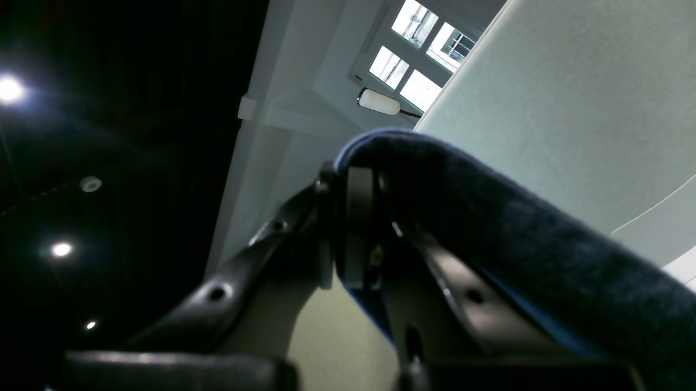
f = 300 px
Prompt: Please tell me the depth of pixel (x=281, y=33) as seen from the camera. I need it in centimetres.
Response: The camera is 208 cm from pixel (x=281, y=33).

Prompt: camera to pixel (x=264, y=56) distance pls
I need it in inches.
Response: Approximately 86 in.

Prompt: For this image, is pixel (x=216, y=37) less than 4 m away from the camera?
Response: yes

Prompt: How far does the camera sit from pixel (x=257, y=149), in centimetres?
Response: It's roughly 259 cm from the lens.

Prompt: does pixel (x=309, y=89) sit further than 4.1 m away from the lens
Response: no

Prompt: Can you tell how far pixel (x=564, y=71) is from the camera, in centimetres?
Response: Maybe 40 cm.

